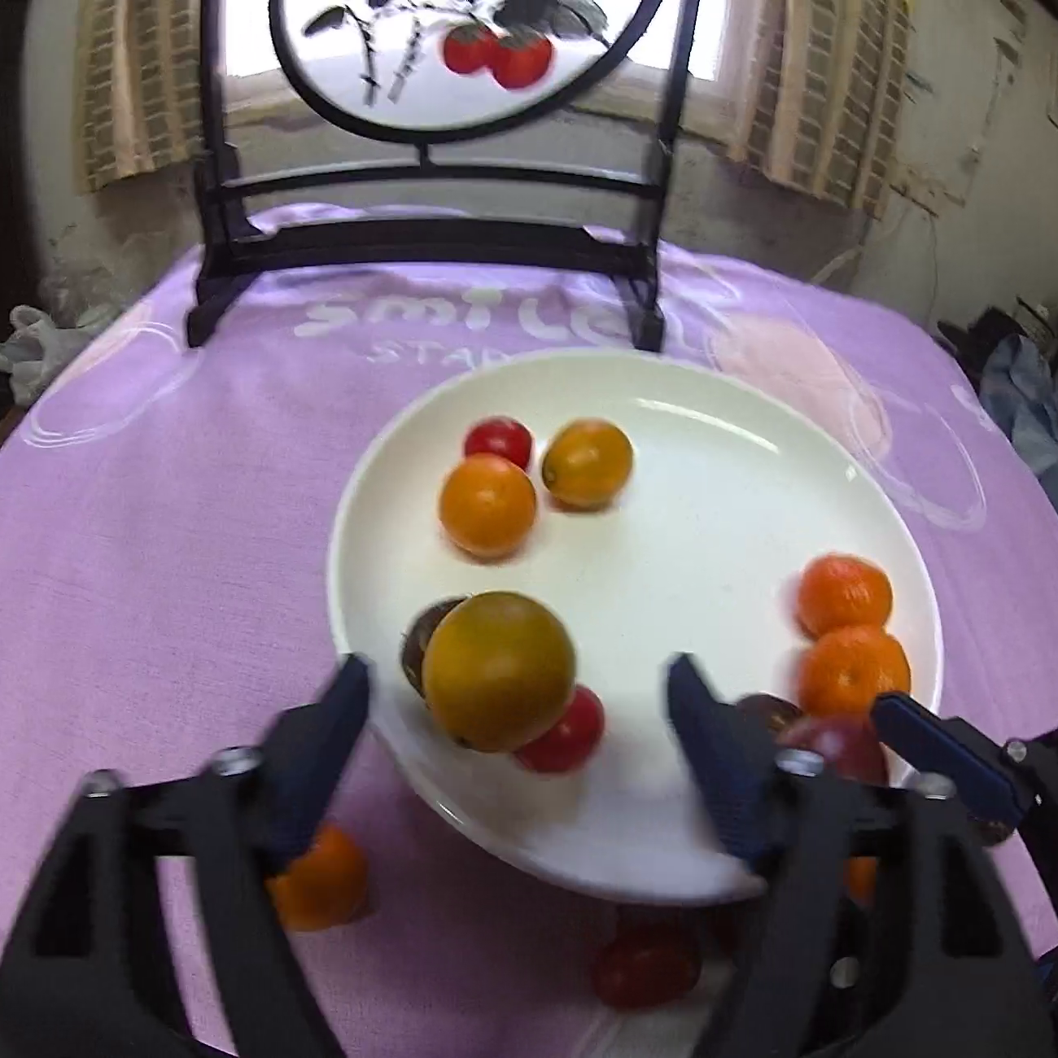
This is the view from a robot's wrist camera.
(1) What's the grasp width for the big yellow-orange fruit at pixel (499, 659) in cm? Answer in JSON.
Solution: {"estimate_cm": 3.8}
